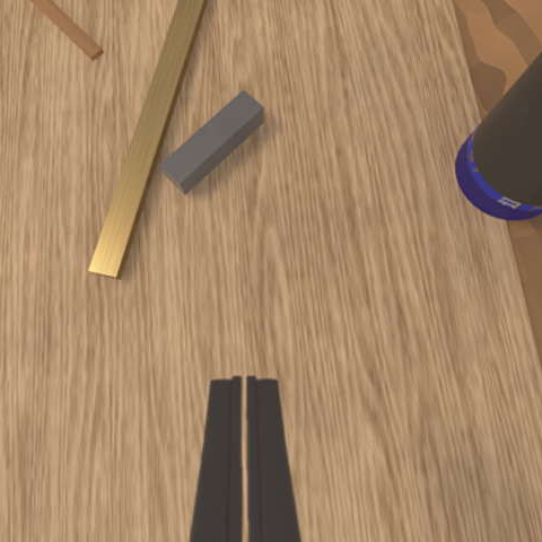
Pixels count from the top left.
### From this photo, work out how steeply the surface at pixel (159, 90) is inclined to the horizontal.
0°.

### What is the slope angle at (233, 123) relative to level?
1°.

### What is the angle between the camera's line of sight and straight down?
13°.

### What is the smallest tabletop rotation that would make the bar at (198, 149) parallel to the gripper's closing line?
44°.

